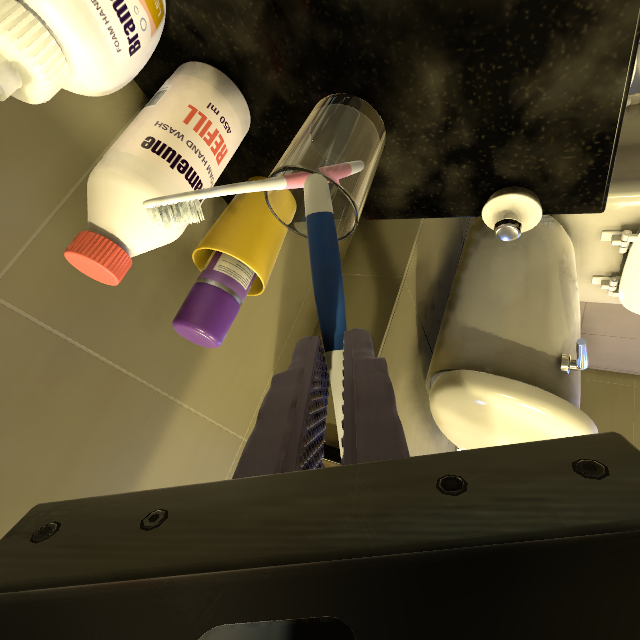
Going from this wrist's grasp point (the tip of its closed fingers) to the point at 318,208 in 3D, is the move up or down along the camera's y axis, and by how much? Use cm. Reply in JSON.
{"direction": "up", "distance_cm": 7.3}

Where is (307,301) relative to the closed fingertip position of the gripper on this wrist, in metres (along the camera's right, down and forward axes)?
(-0.027, -0.046, 0.446)

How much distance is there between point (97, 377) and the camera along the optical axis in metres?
0.35

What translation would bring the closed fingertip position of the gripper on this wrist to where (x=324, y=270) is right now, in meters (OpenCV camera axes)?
(-0.005, -0.041, 0.007)

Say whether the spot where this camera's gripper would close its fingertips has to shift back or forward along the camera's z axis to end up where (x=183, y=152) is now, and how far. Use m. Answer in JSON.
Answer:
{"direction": "forward", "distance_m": 0.092}

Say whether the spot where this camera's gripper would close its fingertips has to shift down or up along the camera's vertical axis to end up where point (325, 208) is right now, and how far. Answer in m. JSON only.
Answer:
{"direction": "up", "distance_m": 0.073}

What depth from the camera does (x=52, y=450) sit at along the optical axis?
0.33 m

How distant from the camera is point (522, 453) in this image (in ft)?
0.22

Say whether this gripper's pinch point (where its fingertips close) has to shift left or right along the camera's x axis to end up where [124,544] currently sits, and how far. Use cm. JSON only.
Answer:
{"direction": "left", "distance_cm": 3.9}

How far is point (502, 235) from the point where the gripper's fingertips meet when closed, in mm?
200

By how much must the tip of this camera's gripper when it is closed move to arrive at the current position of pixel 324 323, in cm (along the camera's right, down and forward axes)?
(-0.5, -1.5, 0.2)

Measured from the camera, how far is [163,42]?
0.31m

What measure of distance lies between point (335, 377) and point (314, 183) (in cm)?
10.0

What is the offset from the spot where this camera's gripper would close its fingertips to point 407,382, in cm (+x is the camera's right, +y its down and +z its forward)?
(14.8, 9.4, 52.8)

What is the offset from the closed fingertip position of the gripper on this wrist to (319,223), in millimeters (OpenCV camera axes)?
(-8, -65, 14)

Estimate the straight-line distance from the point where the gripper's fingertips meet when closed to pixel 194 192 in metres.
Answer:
0.11

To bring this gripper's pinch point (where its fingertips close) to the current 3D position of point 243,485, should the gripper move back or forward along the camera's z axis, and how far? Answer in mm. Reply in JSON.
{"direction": "back", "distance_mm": 111}

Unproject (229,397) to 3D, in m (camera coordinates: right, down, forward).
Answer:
(-0.113, 0.096, 0.499)
